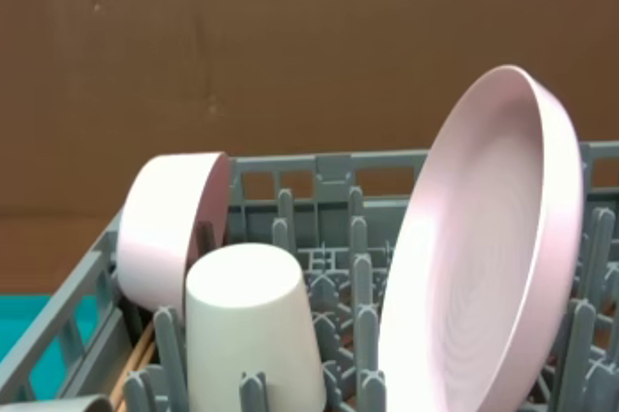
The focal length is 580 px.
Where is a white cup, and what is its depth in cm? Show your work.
Position in the image: (252, 336)
Endpoints: (187, 351), (315, 339)
Size in pixels = sqrt((315 - 187)^2 + (351 - 339)^2) = 129 px
Real size ≈ 6.4 cm
Distance from the camera = focal length * real size / size in pixels = 580 * 6.4 / 129 = 28.8 cm
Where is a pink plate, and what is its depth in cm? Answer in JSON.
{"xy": [482, 271], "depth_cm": 29.2}
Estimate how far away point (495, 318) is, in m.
0.26
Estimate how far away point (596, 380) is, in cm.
31.4
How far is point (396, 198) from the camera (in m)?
0.48
